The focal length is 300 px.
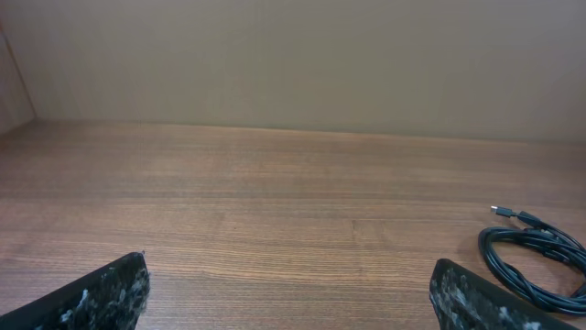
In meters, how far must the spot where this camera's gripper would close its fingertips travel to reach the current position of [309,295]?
0.209

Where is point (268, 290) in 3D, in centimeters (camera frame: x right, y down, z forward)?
(-2.4, 12.0, 28.6)

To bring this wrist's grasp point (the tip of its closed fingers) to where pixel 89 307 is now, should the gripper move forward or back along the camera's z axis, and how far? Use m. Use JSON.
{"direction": "back", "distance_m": 0.026}

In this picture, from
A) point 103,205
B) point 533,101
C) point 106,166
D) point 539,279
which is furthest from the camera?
point 533,101

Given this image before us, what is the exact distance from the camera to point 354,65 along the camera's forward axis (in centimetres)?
57.1

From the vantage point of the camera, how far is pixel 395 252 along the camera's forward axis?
33.6 cm

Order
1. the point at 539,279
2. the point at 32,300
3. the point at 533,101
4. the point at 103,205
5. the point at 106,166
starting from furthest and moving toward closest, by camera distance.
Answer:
the point at 533,101
the point at 106,166
the point at 103,205
the point at 539,279
the point at 32,300

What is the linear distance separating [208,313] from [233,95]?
17.38 inches

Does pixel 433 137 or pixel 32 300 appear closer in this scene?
pixel 32 300

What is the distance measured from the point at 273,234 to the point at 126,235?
0.169m

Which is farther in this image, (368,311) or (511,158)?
(511,158)

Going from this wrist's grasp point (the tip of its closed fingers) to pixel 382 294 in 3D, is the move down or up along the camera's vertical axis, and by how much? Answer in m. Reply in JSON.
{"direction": "down", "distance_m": 0.091}

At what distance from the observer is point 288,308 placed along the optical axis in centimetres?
27.0

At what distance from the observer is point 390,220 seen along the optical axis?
1.263 ft

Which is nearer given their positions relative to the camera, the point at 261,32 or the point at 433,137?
the point at 261,32

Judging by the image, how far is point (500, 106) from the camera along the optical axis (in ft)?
1.977

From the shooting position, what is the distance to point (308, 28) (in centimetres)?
54.1

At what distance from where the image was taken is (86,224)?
0.353 meters

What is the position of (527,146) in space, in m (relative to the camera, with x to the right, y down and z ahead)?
(0.486, -0.041, 0.609)

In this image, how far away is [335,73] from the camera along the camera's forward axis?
0.579 m

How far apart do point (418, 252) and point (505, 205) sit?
190 millimetres

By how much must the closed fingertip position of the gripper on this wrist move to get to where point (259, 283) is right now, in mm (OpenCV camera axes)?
(-32, 82, 197)

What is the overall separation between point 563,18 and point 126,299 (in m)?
0.747

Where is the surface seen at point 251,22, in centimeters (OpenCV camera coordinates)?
(-7.7, -26.0, 53.7)

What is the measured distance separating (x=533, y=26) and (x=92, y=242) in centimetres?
76.3

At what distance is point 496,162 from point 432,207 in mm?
226

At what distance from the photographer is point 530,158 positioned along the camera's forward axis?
56.3cm
